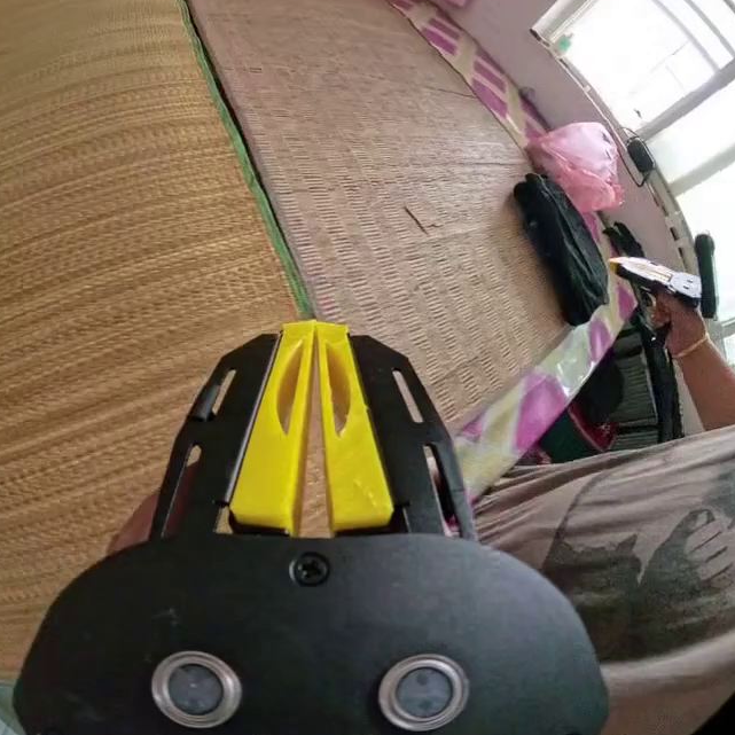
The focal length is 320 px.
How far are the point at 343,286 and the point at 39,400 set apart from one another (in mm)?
404

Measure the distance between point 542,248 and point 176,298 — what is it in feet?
2.717

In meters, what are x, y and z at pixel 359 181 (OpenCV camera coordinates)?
(-0.005, -0.307, 0.486)

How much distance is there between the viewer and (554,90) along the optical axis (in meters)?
1.065

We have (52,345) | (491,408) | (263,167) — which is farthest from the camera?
(491,408)

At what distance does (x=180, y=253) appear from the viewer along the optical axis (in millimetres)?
323

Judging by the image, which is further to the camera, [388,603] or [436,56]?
[436,56]

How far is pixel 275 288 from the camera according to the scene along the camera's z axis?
38.2 cm

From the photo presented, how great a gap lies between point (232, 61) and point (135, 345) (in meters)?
0.581

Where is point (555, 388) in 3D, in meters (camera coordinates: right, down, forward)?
(0.424, 0.056, 0.679)

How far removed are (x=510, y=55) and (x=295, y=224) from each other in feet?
5.670

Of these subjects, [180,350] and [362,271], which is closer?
[180,350]

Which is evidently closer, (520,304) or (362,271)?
(362,271)

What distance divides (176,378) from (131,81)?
0.511 meters

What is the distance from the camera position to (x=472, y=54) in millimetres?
1026

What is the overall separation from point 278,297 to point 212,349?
0.104 metres

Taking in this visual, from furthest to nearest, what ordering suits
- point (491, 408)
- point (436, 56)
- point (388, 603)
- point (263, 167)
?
point (436, 56) → point (491, 408) → point (263, 167) → point (388, 603)

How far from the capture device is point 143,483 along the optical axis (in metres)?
0.277

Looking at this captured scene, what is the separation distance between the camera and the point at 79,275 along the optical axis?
0.853 feet

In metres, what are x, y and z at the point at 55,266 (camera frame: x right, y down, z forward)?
(-0.352, -0.104, 0.244)

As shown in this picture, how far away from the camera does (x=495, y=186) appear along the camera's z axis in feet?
2.335

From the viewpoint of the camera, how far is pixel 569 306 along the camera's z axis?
744mm

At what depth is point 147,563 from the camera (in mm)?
46
